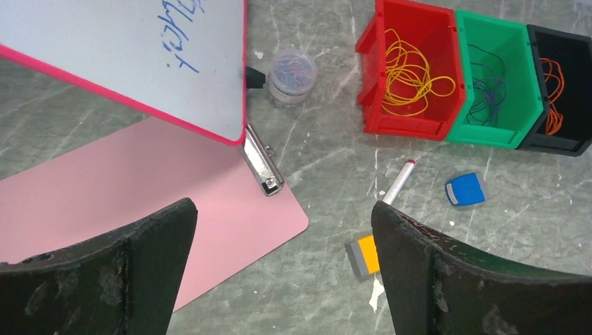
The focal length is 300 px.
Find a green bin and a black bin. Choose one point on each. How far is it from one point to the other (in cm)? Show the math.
Green bin: at (496, 35), depth ≈ 45.3 cm
Black bin: at (562, 47), depth ≈ 47.7 cm
Offset across the image ≈ 12.0 cm
Depth offset = 47.7 - 45.3 = 2.4 cm
Total distance = √(offset across the image² + depth offset²) = √(12.0² + 2.4²) = 12.2 cm
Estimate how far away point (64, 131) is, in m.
0.35
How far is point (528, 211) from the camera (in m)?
0.46
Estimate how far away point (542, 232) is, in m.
0.45
